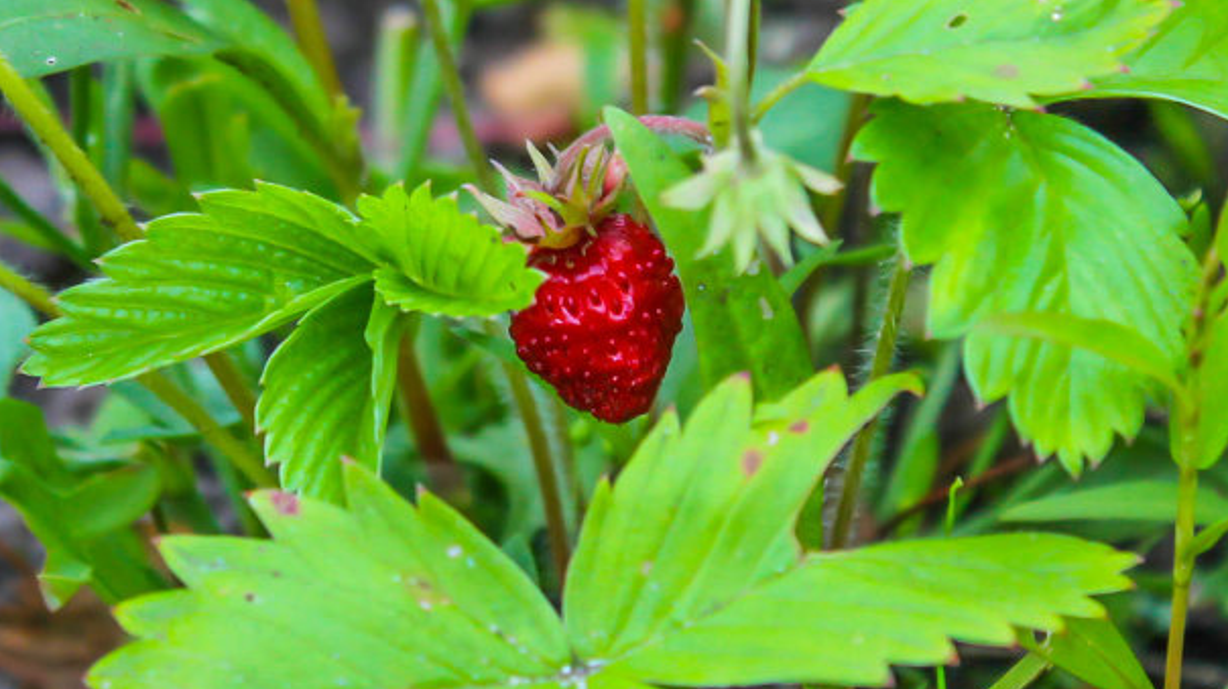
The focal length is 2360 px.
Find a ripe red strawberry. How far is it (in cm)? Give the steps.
Location: (602, 318)
Opposite edges: (590, 413), (621, 214)
Apparent span = sqrt((621 - 590)^2 + (413 - 214)^2) = 201 px
True span ≈ 1.4 cm
Distance = focal length * true span / apparent span = 2360 * 1.4 / 201 = 16.4 cm
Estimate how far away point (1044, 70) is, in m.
0.149
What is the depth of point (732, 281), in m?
0.165
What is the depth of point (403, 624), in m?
0.149
